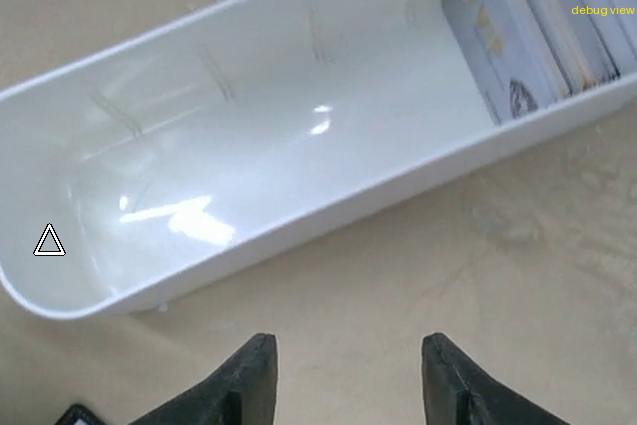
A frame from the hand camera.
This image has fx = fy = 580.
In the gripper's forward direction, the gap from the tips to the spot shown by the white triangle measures 4.9 inches.
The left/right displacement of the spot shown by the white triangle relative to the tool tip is 6.2 inches left.
